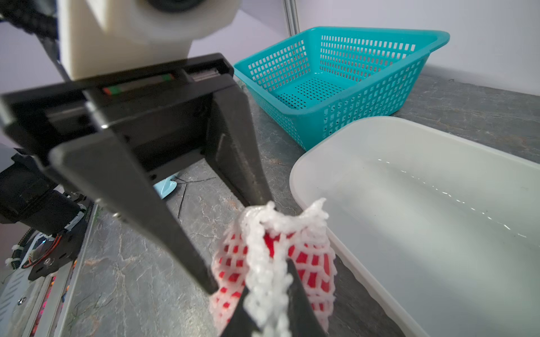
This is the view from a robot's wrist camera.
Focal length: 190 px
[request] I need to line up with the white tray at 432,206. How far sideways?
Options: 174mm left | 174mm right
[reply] 174mm right
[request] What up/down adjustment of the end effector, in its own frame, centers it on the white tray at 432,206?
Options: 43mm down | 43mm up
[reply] 43mm down
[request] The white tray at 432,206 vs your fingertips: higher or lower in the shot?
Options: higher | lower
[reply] higher
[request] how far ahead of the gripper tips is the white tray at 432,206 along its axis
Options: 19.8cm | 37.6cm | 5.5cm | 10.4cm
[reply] 10.4cm
